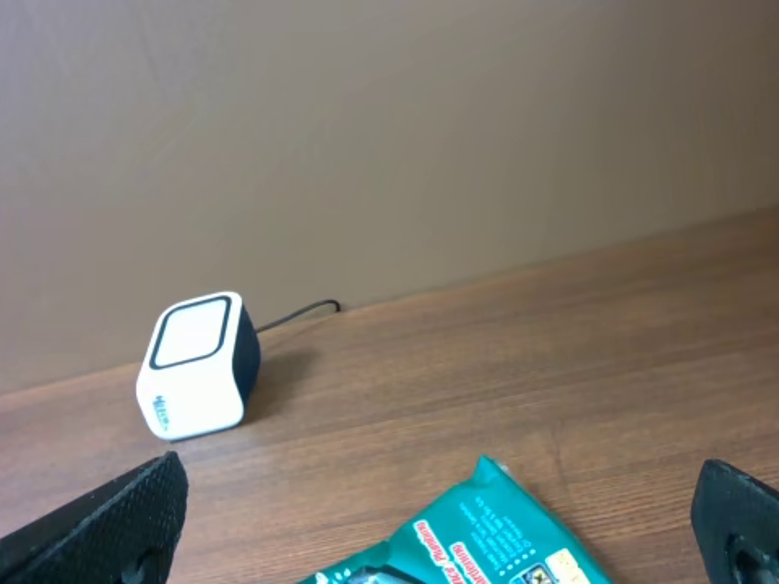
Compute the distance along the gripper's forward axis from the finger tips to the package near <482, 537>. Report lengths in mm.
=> Close to 120 mm.
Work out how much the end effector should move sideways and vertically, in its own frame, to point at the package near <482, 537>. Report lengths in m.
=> Shift 0.021 m to the right and 0.156 m down.
